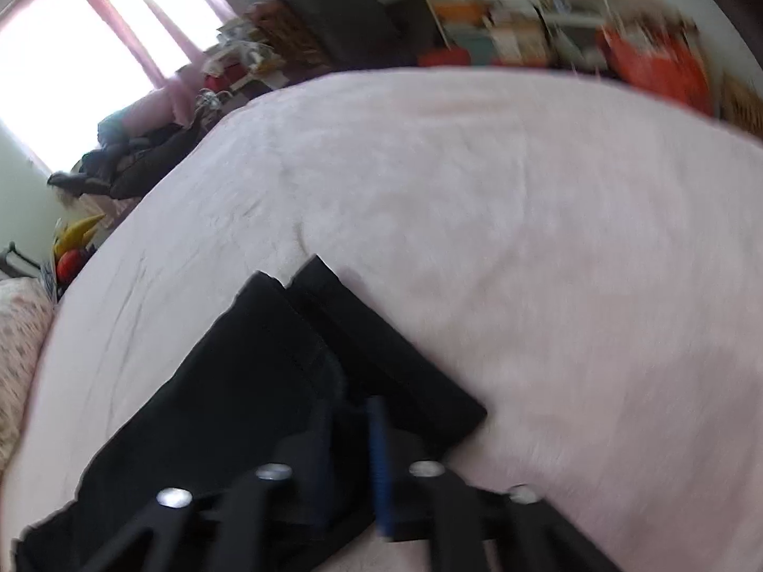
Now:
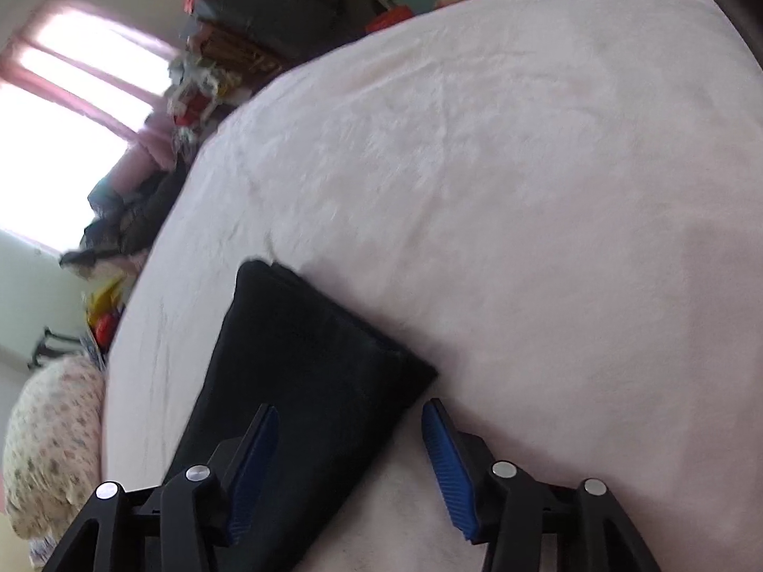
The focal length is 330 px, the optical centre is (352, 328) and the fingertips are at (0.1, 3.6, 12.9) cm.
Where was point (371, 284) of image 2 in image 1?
[429, 313]
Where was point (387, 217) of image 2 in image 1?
[455, 253]
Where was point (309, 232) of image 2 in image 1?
[355, 237]
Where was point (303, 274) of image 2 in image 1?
[340, 278]
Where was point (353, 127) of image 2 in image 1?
[422, 150]
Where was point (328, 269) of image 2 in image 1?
[376, 282]
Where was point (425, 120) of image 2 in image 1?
[505, 174]
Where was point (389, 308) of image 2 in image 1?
[446, 342]
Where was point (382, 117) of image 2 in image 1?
[458, 154]
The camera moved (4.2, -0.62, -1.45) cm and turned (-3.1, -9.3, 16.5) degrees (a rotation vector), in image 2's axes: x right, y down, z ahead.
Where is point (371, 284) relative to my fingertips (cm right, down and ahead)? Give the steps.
In image 1: (429, 313)
Lens distortion: small
Without the rotation = (429, 313) rotated by (3.1, 9.3, -16.5) degrees = (477, 264)
Disparity in x = 477 - 371 = 106 px
Pixels from centre = 477 - 352 = 125 px
Depth = (focal length * move right - pixels from centre * move ahead) / disparity = (330 * 4.2 - 125 * (-1.45)) / 106 = (1386 - (-181.25)) / 106 = 1567.25 / 106 = 14.8 cm
Right of the camera = (x - centre x) * depth / focal length = (371 - 352) * 14.8 / 330 = 0.9 cm
Down from the camera = (y - centre y) * depth / focal length = (284 - 328) * 14.8 / 330 = -2.0 cm
Offset = (right, down, depth) - fingertips = (0.9, -2.0, 14.8) - (0.1, 3.6, 12.9) = (0.8, -5.6, 1.9) cm
Would closing now pinch that exact spot? no
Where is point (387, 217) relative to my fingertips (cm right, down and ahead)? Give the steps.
In image 1: (455, 253)
Lens distortion: small
Without the rotation = (455, 253) rotated by (3.1, 9.3, -16.5) degrees = (488, 192)
Disparity in x = 488 - 387 = 101 px
Pixels from centre = 488 - 352 = 136 px
Depth = (focal length * move right - pixels from centre * move ahead) / disparity = (330 * 4.2 - 136 * (-1.45)) / 101 = (1386 - (-197.2)) / 101 = 1583.2 / 101 = 15.7 cm
Right of the camera: about 1.8 cm
Down from the camera: about -5.5 cm
Offset = (right, down, depth) - fingertips = (1.8, -5.5, 15.7) - (0.1, 3.6, 12.9) = (1.7, -9.1, 2.8) cm
Would closing now pinch that exact spot? no
